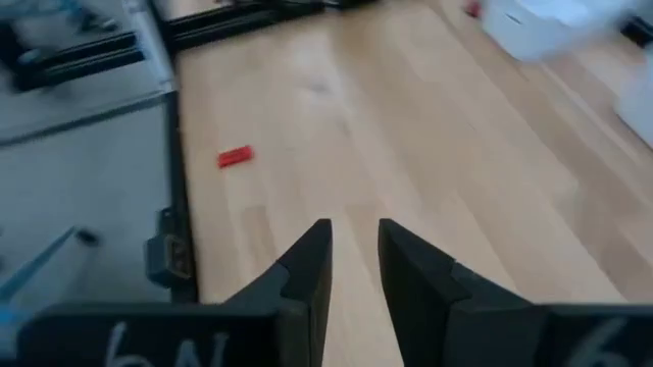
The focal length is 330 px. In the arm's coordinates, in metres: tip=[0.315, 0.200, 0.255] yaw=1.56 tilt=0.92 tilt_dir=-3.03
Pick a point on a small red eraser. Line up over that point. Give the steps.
Small red eraser: pixel (239, 154)
Spot straight below the gripper: (379, 337)
Error right in the picture ≈ -0.181 m
Error up in the picture ≈ 0.244 m
Picture right, in the arm's axes = (cos(yaw), sin(yaw)) = (cos(1.56), sin(1.56)) = (0.011, 1.000)
Picture up, in the arm's axes = (-sin(yaw), cos(yaw)) = (-1.000, 0.011)
Move = error right × picture right + error up × picture up = -0.181 × (0.011, 1.000) + 0.244 × (-1.000, 0.011) = (-0.246, -0.178) m
Target = tip + move = (0.315, 0.200) + (-0.246, -0.178) = (0.069, 0.022) m
Length of the move = √((-0.246)² + (-0.178)²) = 0.304 m
Lined up already (within 0.02 m)? 0.304 ≥ 0.02, so no
